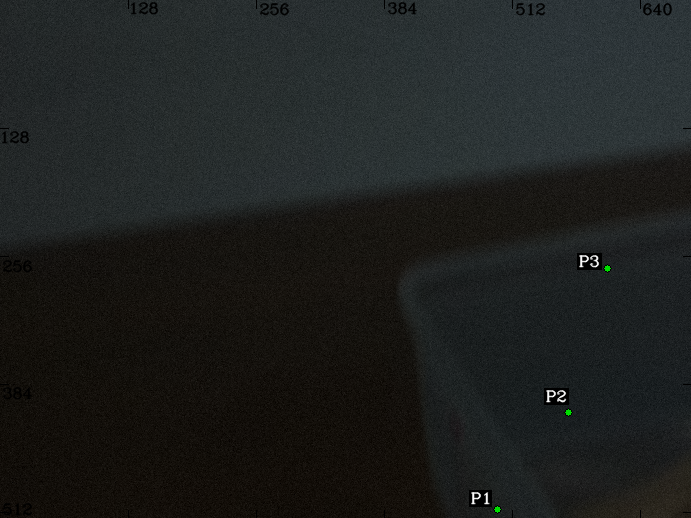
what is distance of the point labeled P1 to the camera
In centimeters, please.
About 23.8 cm
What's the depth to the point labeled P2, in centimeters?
About 35.9 cm
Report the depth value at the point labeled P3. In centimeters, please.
About 33.1 cm
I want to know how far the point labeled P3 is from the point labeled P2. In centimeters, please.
About 7.1 cm
